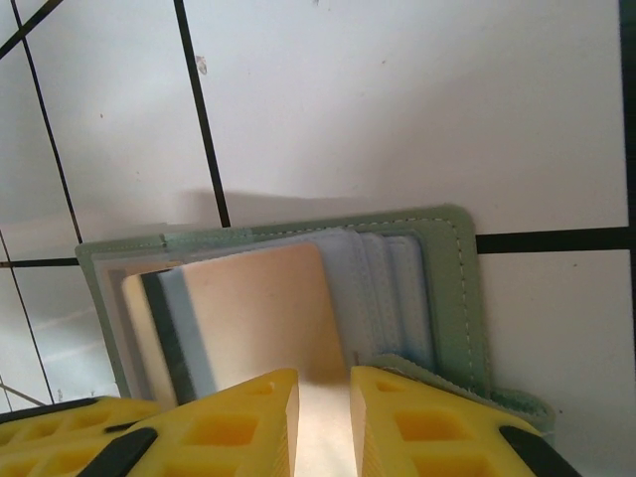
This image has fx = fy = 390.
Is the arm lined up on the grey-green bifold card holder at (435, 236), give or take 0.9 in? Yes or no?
no
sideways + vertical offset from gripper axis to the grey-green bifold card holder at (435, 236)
Go 0.023 m right and 0.036 m up.
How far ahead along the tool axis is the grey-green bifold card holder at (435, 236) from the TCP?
Around 0.008 m forward.
